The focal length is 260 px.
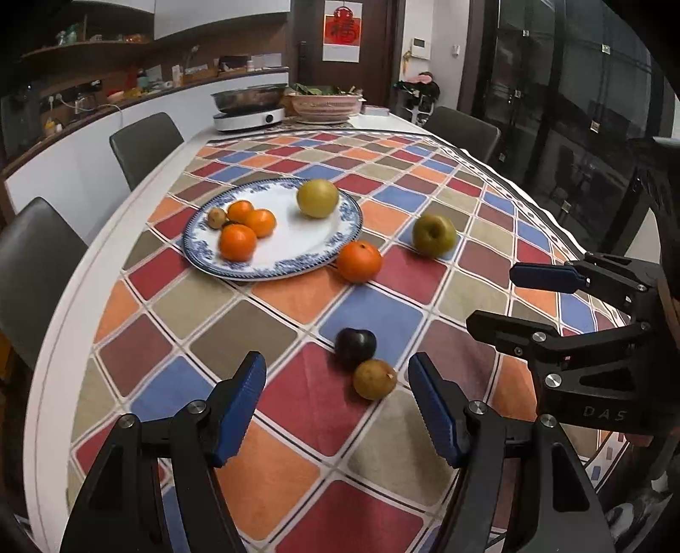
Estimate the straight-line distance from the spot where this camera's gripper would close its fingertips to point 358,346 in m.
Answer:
0.04

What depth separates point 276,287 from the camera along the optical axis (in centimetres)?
23.4

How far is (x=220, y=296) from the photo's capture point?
0.23m

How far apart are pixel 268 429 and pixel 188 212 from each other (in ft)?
1.07

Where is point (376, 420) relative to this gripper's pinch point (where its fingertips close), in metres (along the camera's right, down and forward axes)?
(0.027, 0.052, 0.026)

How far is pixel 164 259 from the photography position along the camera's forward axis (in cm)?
25.9

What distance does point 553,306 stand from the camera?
9.09 inches

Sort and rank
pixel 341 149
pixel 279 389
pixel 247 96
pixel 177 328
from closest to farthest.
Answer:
pixel 279 389
pixel 177 328
pixel 341 149
pixel 247 96

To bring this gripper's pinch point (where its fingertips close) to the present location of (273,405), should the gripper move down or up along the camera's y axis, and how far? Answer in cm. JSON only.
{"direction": "down", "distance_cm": 4.3}

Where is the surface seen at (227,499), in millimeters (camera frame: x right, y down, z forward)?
(-68, 130, 112)

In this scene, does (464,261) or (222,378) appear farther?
(464,261)

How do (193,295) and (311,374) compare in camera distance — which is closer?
(311,374)

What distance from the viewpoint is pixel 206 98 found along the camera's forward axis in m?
1.33

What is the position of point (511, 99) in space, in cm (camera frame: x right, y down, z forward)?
(114.1, -124.0, 107.6)

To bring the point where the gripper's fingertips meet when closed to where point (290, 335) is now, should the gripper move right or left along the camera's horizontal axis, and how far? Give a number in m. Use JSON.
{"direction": "left", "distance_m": 0.037}

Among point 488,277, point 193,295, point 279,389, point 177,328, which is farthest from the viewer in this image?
point 488,277

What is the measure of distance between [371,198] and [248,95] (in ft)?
1.97

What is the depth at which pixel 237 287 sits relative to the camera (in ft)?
0.76

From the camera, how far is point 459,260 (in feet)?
0.89

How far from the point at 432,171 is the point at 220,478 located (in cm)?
57.0

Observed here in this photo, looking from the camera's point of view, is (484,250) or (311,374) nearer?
(311,374)

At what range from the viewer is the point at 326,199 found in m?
0.28

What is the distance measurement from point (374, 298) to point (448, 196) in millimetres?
275

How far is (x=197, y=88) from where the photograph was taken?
1.25m

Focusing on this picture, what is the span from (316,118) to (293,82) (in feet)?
4.78

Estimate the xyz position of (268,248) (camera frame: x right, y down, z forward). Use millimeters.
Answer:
(-73, -44, 269)

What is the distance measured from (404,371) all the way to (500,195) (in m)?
0.46
